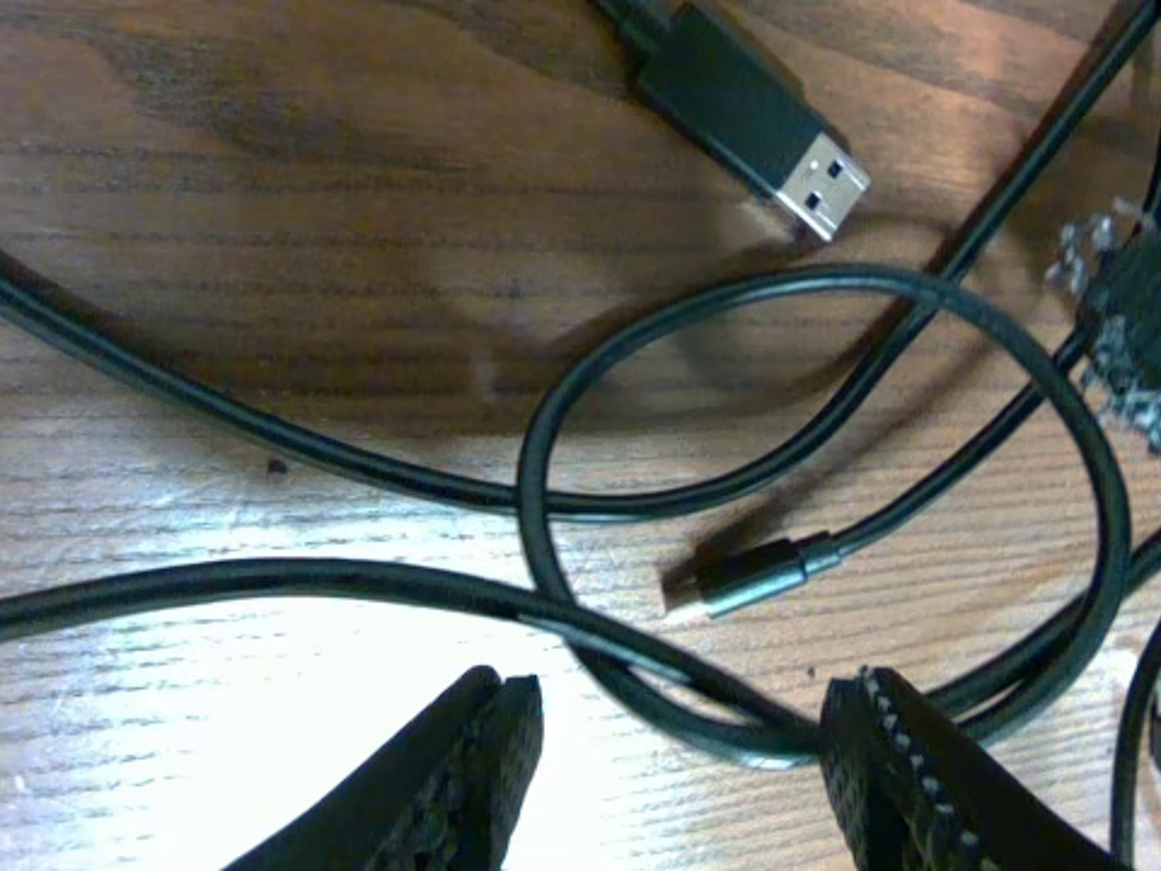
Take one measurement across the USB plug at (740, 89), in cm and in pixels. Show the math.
Physical size ≈ 1.6 cm
Edges: (695, 142), (767, 58)
Apparent size = √((767 − 695)² + (142 − 58)²) = 111 px
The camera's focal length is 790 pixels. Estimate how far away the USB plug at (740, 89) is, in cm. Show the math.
Depth = focal length × physical size ÷ apparent size = 790 × 1.6 ÷ 111 = 11.4 cm
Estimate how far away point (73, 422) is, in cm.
10.2
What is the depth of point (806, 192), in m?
0.12
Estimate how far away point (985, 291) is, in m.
0.15
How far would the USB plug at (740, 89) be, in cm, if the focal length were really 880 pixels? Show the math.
Depth = focal length × physical size ÷ apparent size = 880 × 1.6 ÷ 111 = 12.7 cm
